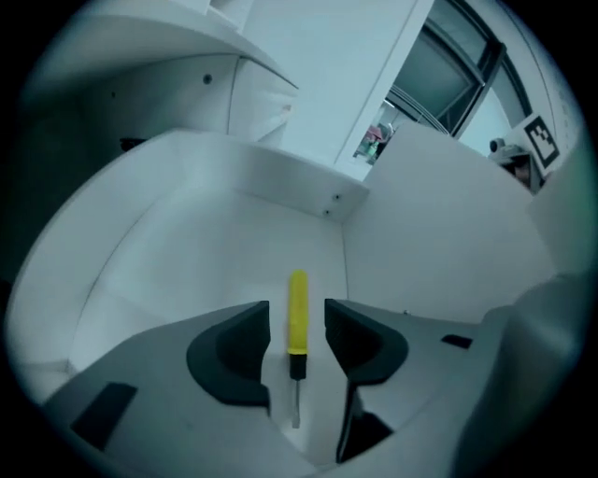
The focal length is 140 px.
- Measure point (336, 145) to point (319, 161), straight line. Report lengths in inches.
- I'd say 7.2 in.
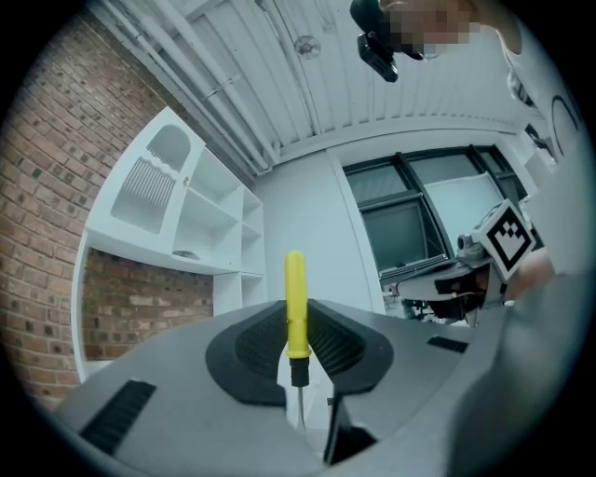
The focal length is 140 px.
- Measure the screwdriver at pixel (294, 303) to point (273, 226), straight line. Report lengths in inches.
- I'd say 55.5 in.
